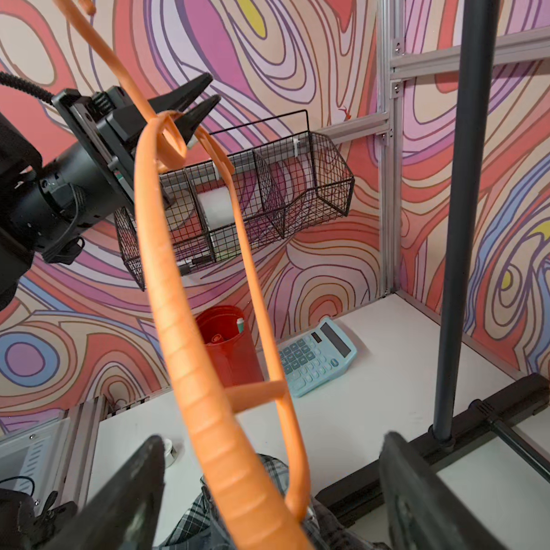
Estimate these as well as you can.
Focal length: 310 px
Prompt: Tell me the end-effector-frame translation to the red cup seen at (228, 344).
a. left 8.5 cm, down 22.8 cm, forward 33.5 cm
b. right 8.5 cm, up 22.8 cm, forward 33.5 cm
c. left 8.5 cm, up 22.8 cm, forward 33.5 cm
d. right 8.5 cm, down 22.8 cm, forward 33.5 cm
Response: a

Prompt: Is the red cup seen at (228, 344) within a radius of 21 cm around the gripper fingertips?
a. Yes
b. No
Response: b

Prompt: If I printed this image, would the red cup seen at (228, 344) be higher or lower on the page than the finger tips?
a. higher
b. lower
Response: a

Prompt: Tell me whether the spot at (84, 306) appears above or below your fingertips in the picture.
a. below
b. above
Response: b

